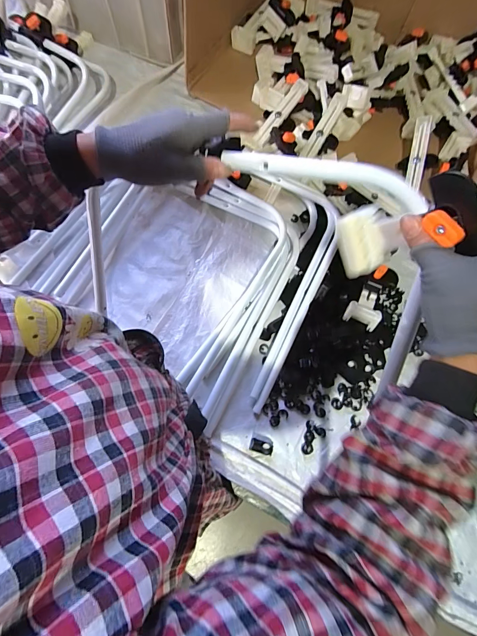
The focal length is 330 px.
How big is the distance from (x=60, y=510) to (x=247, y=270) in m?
0.610

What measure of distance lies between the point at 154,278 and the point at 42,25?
645 mm

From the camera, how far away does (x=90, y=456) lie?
0.557ft

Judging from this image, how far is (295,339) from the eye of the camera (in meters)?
0.639

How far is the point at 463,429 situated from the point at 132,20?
108.8 cm

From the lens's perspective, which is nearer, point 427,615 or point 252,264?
point 427,615

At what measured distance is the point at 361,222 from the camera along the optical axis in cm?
34.2

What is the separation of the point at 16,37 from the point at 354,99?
0.773 m

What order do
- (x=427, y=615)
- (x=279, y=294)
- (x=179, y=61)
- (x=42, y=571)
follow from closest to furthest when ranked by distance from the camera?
(x=42, y=571) → (x=427, y=615) → (x=279, y=294) → (x=179, y=61)

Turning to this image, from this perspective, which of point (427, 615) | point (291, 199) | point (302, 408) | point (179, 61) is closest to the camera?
point (427, 615)

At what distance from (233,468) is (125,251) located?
0.484 meters

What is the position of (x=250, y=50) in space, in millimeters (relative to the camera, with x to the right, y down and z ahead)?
(31, -718, 910)

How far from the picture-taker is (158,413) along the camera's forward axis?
9.51 inches

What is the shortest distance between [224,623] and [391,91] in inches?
42.23

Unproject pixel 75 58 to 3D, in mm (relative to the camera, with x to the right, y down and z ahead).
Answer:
(-370, -588, 761)

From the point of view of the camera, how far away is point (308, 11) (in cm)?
98.4

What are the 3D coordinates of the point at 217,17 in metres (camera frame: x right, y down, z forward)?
(-0.073, -1.027, 1.159)

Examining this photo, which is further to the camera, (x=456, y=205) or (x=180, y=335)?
(x=180, y=335)

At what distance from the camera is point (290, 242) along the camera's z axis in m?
0.701

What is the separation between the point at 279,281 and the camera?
2.233 feet

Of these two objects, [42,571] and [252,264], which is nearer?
[42,571]

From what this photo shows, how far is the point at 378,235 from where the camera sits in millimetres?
337

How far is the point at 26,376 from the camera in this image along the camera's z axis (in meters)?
0.186
